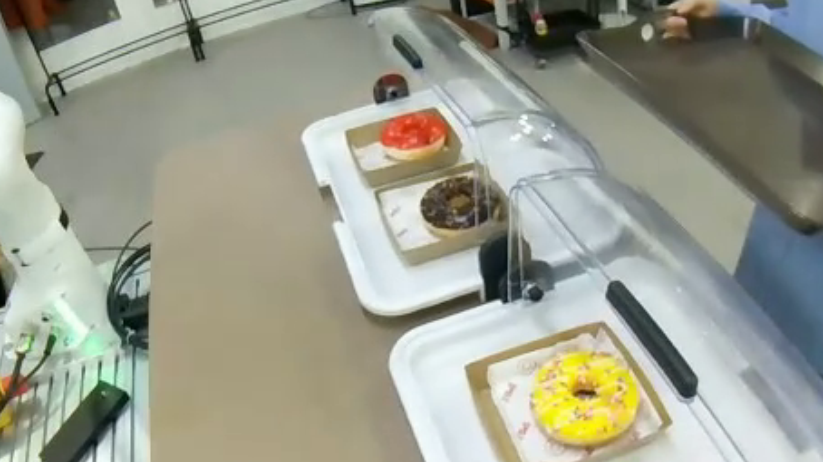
If a person looks straight into the lens, is the chocolate donut @ (x=459, y=203) on their left side relative to the yellow donut @ (x=584, y=399)?
=> no
A horizontal line sweeps up the photo from the bottom edge. Which of the chocolate donut @ (x=459, y=203) or the yellow donut @ (x=584, y=399) does it touch first?
=> the yellow donut
A person faces the camera. To push the chocolate donut @ (x=459, y=203) toward the yellow donut @ (x=584, y=399), which way should they slide it, their left or right?
=> left
A scan reads the image's pixels row by row starting from the top. Which does it reach first, the chocolate donut @ (x=459, y=203) or the yellow donut @ (x=584, y=399)?
=> the chocolate donut
